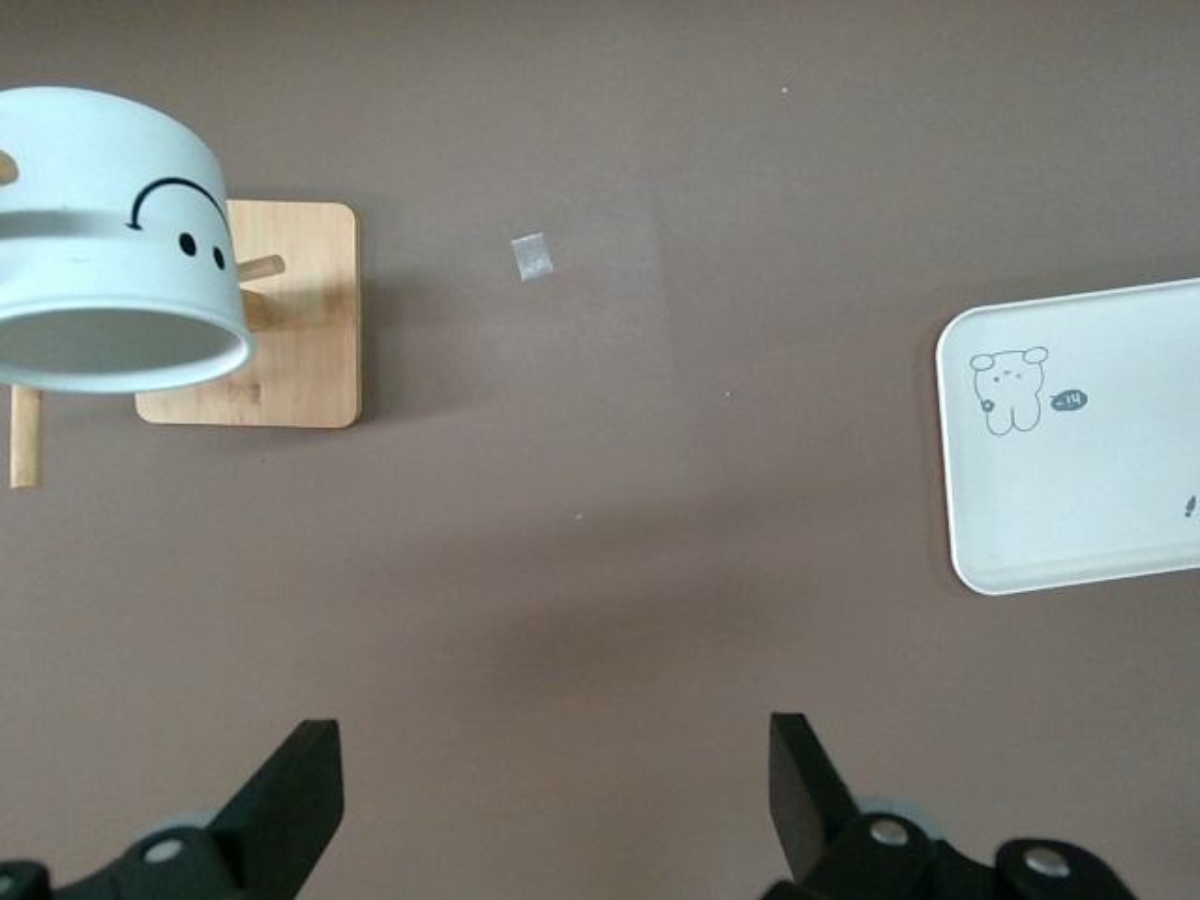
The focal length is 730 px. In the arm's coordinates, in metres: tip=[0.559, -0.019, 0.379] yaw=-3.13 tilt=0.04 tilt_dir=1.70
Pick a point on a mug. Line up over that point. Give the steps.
Mug: at (105, 237)
Where the gripper would land: (589, 475)
Error right in the image ~ -0.157 m
Error up in the image ~ 0.130 m
Image right, in the arm's axes = (cos(yaw), sin(yaw)) = (cos(-3.13), sin(-3.13)) = (-1.000, -0.012)
Image up, in the arm's axes = (-sin(yaw), cos(yaw)) = (0.012, -1.000)
Move = error right * image right + error up * image up = -0.157 * (-1.000, -0.012) + 0.130 * (0.012, -1.000) = (0.159, -0.128) m
New position = tip + move = (0.559, -0.019) + (0.159, -0.128) = (0.718, -0.147) m
Distance to move = sqrt(0.159**2 + (-0.128)**2) = 0.204 m
Lined up to begin with (within 0.02 m)? 0.204 >= 0.02, so no
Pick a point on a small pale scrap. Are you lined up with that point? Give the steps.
Small pale scrap: at (533, 257)
Where the gripper would land: (589, 475)
Error right in the image ~ -0.036 m
Error up in the image ~ 0.160 m
Image right, in the arm's axes = (cos(yaw), sin(yaw)) = (cos(-3.13), sin(-3.13)) = (-1.000, -0.012)
Image up, in the arm's axes = (-sin(yaw), cos(yaw)) = (0.012, -1.000)
Move = error right * image right + error up * image up = -0.036 * (-1.000, -0.012) + 0.160 * (0.012, -1.000) = (0.038, -0.160) m
New position = tip + move = (0.559, -0.019) + (0.038, -0.160) = (0.597, -0.179) m
Distance to move = sqrt(0.038**2 + (-0.160)**2) = 0.164 m
Lined up (within 0.02 m)? 0.164 >= 0.02, so no
